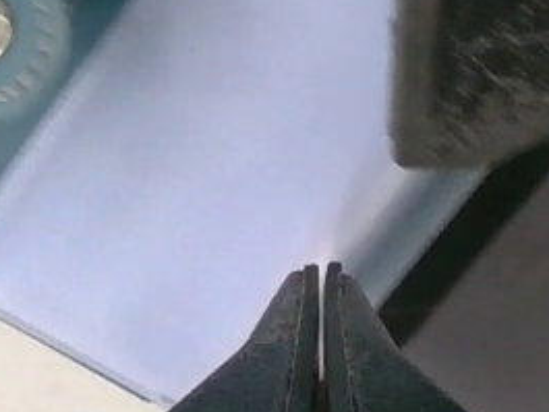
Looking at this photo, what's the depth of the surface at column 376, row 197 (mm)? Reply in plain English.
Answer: Along the camera's viewing axis, the surface at column 376, row 197 is 165 millimetres out.
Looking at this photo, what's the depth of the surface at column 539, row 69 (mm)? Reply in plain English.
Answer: Along the camera's viewing axis, the surface at column 539, row 69 is 100 millimetres out.
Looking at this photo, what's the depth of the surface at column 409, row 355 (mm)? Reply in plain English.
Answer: Along the camera's viewing axis, the surface at column 409, row 355 is 167 millimetres out.
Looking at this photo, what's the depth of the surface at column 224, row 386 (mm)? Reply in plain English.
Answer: Along the camera's viewing axis, the surface at column 224, row 386 is 96 millimetres out.
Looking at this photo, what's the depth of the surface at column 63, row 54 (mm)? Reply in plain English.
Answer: Along the camera's viewing axis, the surface at column 63, row 54 is 131 millimetres out.
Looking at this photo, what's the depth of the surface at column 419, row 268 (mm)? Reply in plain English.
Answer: Along the camera's viewing axis, the surface at column 419, row 268 is 163 millimetres out.
